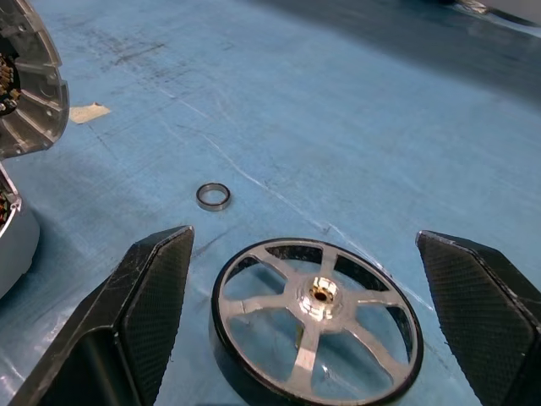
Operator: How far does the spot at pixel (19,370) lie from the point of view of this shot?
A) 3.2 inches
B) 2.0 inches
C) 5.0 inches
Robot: C)
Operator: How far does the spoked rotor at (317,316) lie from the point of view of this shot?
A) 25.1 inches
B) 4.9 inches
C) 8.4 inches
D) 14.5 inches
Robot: B)
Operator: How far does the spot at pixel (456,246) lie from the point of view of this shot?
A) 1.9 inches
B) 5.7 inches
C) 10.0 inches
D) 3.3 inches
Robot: D)
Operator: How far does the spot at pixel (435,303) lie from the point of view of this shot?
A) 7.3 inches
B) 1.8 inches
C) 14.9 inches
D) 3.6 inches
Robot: D)
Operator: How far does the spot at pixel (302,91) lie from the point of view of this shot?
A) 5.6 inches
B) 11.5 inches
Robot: B)
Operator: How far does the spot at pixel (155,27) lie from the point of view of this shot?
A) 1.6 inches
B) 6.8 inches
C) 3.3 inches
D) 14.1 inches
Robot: D)
